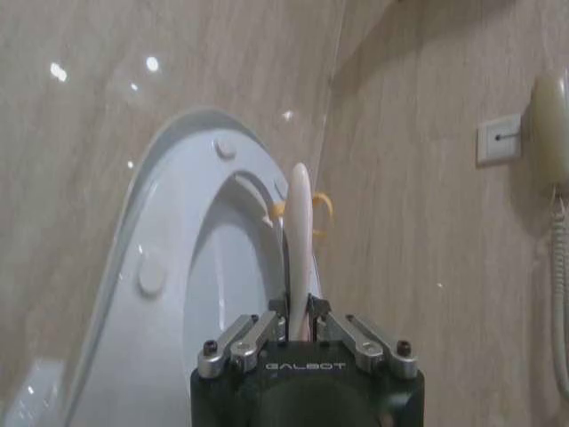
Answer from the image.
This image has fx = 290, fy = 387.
farther object (the lid located at column 168, row 294 | the spot at pixel column 113, row 356):
lid located at column 168, row 294
the spot at pixel column 60, row 71 or the spot at pixel column 457, row 264 farther away:
spot at pixel column 457, row 264
measured depth of the spot at pixel column 94, row 241 (cm):
59
camera-to-spot at pixel column 168, row 105 distance (cm):
72
camera depth of the spot at pixel column 456, row 296 (cm):
67
the spot at pixel column 182, row 169 range from camera (cm):
42
